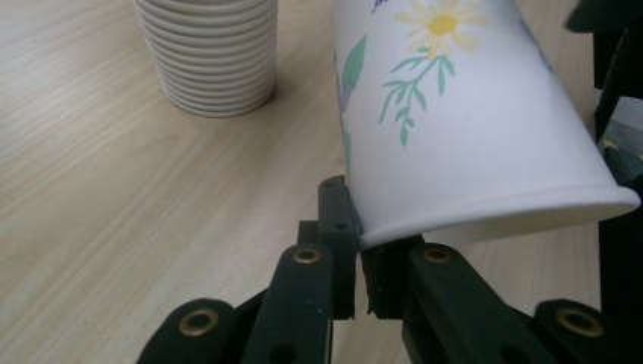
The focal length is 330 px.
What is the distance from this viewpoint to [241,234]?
0.160 meters

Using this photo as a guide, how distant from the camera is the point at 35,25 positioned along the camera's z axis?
0.224 metres

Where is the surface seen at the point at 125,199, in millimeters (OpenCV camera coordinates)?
(-97, 8, 162)

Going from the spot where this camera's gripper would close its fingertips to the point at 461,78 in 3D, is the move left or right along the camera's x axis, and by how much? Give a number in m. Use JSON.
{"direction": "right", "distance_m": 0.021}

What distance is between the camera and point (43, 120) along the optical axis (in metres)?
0.181

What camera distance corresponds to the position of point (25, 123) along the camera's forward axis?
0.584 ft

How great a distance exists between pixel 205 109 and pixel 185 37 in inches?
1.82

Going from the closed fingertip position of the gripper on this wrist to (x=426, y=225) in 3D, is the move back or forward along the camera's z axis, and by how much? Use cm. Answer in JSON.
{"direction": "back", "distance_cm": 4.3}

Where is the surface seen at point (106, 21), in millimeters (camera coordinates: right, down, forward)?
(-156, -117, 237)

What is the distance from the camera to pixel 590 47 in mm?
315

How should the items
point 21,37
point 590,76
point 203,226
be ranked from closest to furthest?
point 203,226 → point 21,37 → point 590,76

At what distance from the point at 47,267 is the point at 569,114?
19.0 cm

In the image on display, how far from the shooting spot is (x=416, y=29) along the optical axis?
7.9cm

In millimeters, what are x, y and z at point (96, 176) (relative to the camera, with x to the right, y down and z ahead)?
(-115, -3, 166)

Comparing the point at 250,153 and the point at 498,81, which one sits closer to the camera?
the point at 498,81

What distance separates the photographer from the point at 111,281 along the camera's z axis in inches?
5.52

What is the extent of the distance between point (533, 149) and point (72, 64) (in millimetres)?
256

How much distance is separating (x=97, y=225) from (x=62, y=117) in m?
0.077

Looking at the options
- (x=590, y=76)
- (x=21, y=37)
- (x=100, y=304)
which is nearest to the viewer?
(x=100, y=304)

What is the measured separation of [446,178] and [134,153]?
0.167 metres

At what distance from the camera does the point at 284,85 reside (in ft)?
0.734

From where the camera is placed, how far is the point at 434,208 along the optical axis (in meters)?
0.070

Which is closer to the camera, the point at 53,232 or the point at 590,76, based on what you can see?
the point at 53,232

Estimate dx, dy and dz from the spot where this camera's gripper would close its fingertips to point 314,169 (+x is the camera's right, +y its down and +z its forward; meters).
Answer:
(-0.014, -0.015, 0.074)

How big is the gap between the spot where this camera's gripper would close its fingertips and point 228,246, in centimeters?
7.2

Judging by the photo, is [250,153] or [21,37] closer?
[250,153]

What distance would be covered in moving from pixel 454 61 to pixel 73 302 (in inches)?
6.43
